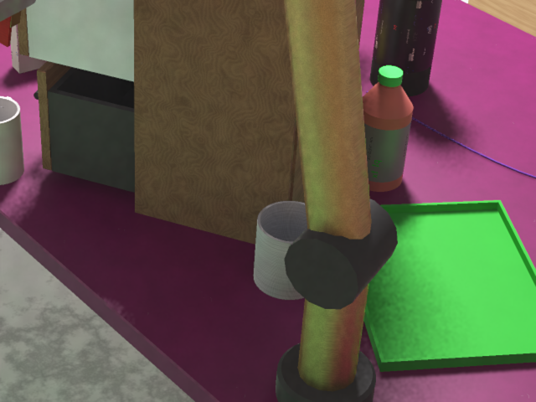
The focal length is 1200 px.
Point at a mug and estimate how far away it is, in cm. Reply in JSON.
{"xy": [10, 141], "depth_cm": 149.1}
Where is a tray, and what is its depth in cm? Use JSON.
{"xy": [453, 290], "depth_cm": 140.1}
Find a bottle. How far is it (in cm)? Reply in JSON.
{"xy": [386, 130], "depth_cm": 150.1}
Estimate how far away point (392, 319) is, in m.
1.353
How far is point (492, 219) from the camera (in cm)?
151.8
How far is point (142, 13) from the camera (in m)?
1.324
